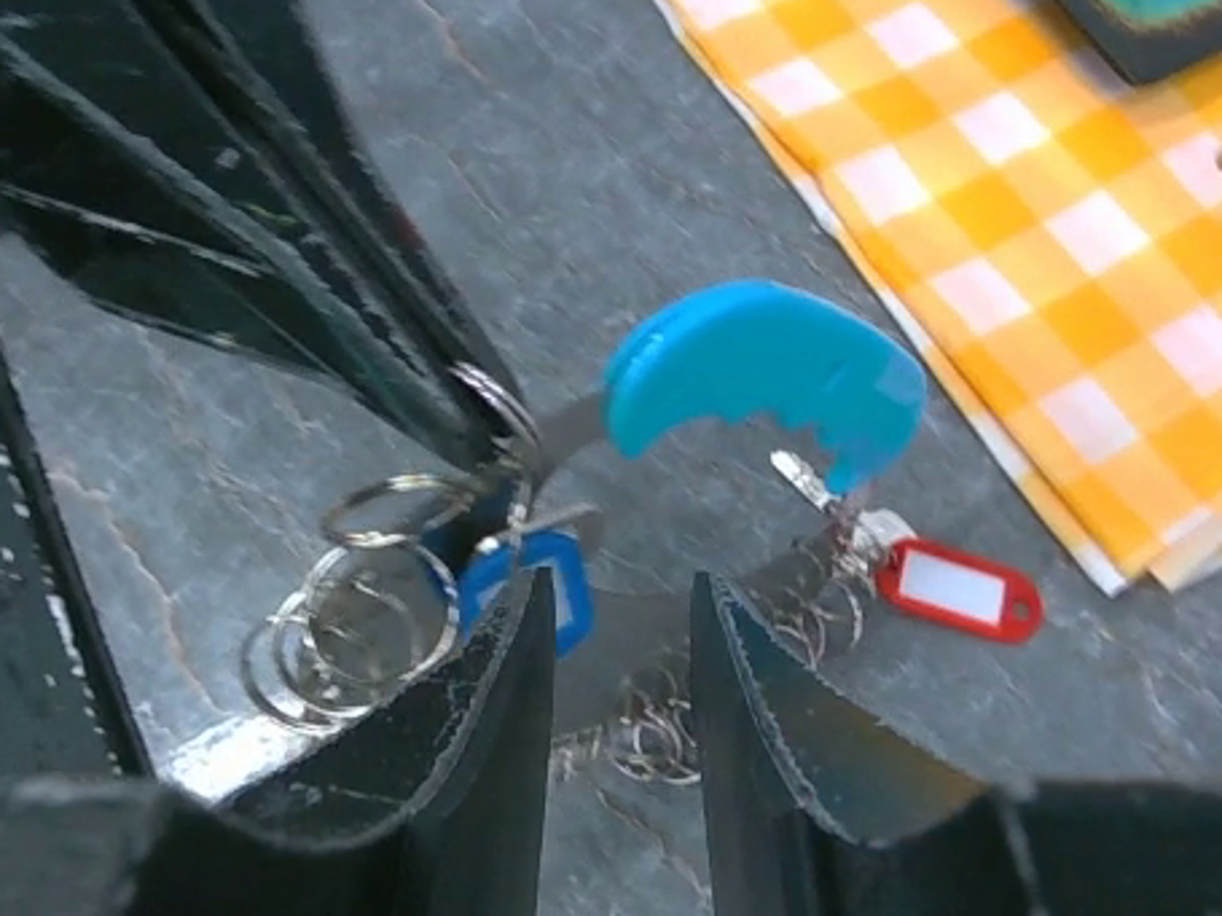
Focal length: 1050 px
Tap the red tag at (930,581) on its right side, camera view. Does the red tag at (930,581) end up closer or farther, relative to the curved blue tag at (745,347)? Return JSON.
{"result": "closer"}
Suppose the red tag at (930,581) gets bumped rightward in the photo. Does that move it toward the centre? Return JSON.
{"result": "no"}
